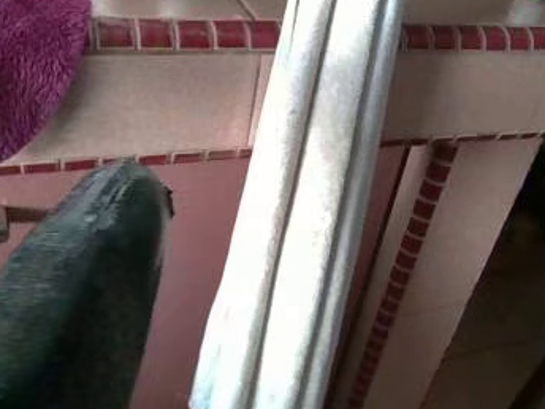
**Question:** The spot at (468, 130) or the spot at (355, 49): which one is farther away from the camera? Answer in JSON.
**Answer:** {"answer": "spot at (468, 130)"}

**Question:** How far from the camera would you say the spot at (347, 16) is (cm)? Round it. Answer in JSON.
**Answer:** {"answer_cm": 30}

**Question:** how far is the spot at (419, 56) from the spot at (468, 130) in real life
(Unit: cm) Round it. Answer in JSON.
**Answer:** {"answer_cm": 9}

**Question:** what is distance of the spot at (419, 56) to the camera
(Unit: cm) Round it. Answer in JSON.
**Answer:** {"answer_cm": 38}

**Question:** Is the spot at (425, 89) nearer to the camera than the spot at (396, 232), or the other way round? Answer in JSON.
**Answer:** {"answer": "spot at (425, 89)"}

**Question:** Work out how far the spot at (205, 7) is from the camera's viewpoint. (Unit: cm) Round it. Answer in JSON.
**Answer:** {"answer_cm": 34}

